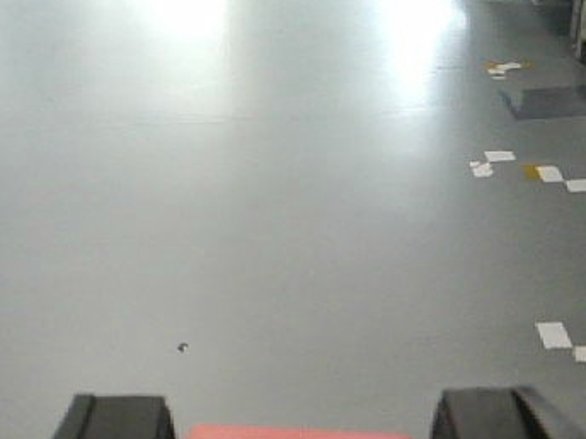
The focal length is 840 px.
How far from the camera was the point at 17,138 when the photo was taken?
88.81 inches

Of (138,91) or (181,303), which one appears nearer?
(181,303)

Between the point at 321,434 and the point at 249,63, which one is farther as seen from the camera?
the point at 249,63

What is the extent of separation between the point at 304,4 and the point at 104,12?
2.330 ft

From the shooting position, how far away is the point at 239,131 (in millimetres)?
2235

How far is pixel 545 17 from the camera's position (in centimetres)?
277.5

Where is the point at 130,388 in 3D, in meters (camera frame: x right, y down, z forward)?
(-0.288, 0.301, 1.499)

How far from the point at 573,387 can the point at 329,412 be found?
418 mm

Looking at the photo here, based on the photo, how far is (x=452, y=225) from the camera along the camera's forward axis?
1.834m

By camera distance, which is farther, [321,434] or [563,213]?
[563,213]

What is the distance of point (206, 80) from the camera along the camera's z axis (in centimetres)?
249.9

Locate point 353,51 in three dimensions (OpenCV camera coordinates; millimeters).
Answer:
(190, -524, 2622)

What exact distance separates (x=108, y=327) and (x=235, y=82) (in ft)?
3.553

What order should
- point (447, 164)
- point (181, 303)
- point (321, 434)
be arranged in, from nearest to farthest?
1. point (321, 434)
2. point (181, 303)
3. point (447, 164)

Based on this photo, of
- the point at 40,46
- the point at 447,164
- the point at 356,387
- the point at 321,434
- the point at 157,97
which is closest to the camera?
the point at 321,434

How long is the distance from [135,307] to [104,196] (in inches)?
16.83

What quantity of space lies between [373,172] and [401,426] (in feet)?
2.599

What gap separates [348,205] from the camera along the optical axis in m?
1.923

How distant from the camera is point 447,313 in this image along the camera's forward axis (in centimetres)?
159.9

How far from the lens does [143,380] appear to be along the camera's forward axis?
1.500 metres

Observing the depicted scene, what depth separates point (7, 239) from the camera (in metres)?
1.875

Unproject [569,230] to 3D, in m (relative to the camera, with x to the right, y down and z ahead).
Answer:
(0.593, 0.024, 1.802)

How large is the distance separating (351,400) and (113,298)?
1.792 ft
